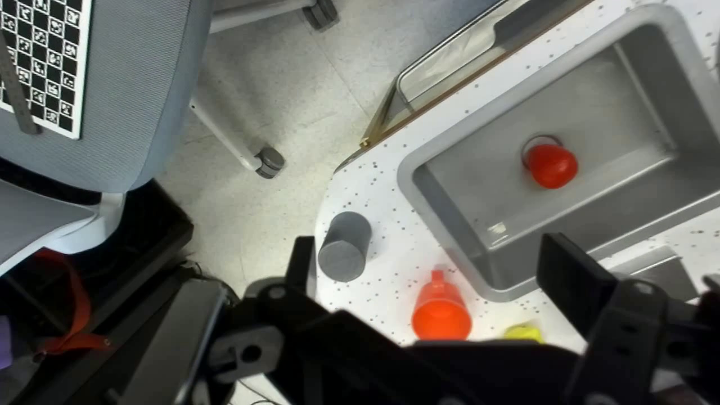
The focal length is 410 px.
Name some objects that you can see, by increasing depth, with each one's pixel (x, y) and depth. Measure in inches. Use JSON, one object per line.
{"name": "gray cylinder", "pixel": [342, 256], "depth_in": 14.0}
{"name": "orange cup", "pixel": [440, 312], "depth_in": 15.3}
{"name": "gray sink", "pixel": [637, 103], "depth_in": 15.4}
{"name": "red tomato", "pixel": [553, 166], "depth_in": 15.6}
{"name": "gray office chair", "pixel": [144, 57], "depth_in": 19.0}
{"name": "black white calibration board", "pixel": [47, 40], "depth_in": 19.1}
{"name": "red strap", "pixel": [73, 339], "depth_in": 29.3}

